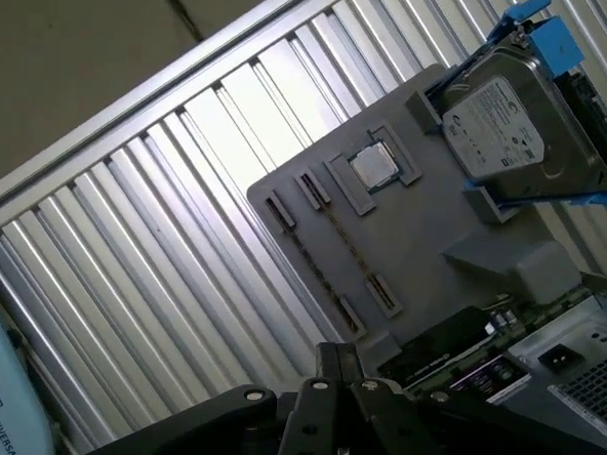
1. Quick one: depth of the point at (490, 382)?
about 0.329 m
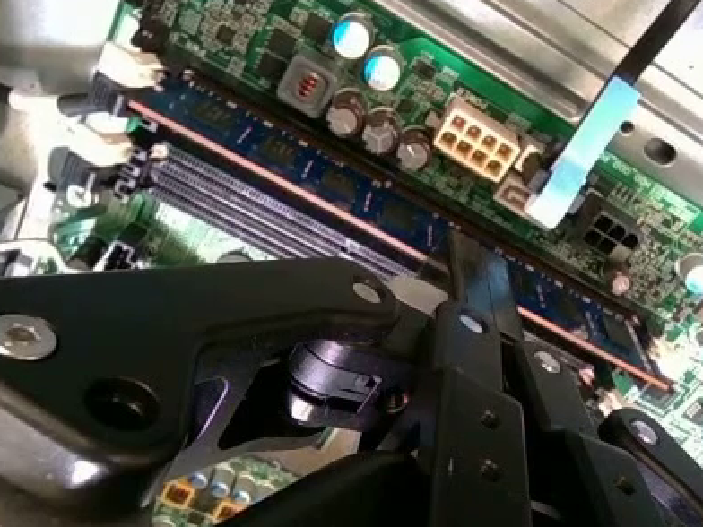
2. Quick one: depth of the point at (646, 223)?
about 0.180 m
